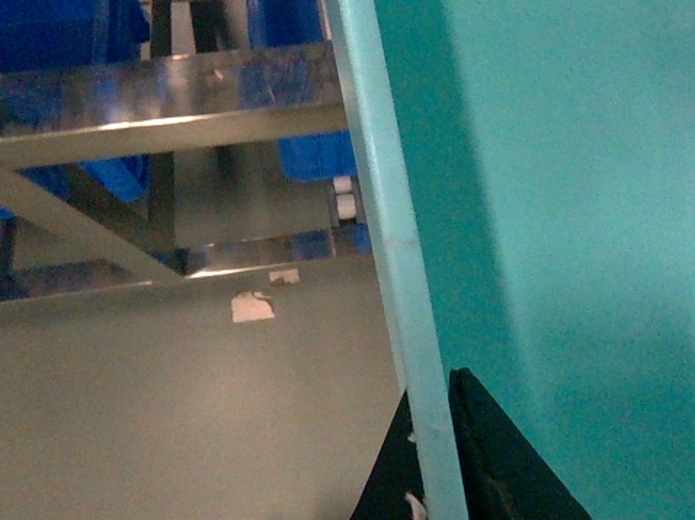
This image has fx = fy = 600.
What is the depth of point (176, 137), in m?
0.313
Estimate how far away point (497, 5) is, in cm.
16.8
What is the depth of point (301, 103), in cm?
30.3
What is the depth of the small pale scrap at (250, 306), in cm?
90.8
